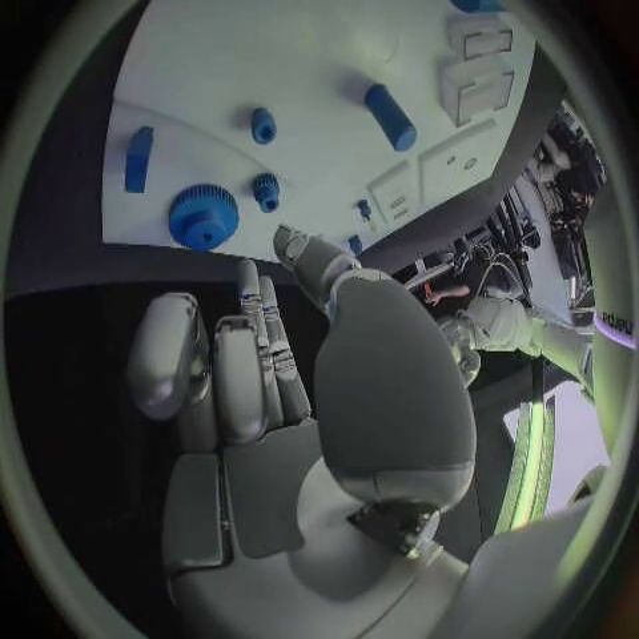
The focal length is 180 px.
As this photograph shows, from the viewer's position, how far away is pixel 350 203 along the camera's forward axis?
200mm

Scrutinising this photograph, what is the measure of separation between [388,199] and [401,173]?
40 millimetres

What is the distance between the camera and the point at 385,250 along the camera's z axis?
40.8cm

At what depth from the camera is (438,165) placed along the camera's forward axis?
6.12 inches

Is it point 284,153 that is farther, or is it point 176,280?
point 176,280

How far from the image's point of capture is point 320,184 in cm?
15.4

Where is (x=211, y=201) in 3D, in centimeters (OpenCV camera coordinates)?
(-8.1, -7.3, 11.5)

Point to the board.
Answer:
(320, 68)

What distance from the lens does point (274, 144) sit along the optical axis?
0.095 metres

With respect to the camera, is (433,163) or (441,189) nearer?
(433,163)

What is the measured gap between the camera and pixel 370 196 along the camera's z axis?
19.8 centimetres

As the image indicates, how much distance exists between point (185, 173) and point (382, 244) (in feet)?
1.208

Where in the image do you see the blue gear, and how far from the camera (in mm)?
(203, 217), 116 mm

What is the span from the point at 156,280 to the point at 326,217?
0.752ft

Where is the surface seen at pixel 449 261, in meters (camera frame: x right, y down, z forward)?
(1.134, -0.383, 1.228)

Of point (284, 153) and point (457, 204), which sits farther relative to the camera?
point (457, 204)

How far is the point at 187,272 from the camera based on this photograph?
7.80 inches

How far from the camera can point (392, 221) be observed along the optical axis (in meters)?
0.266
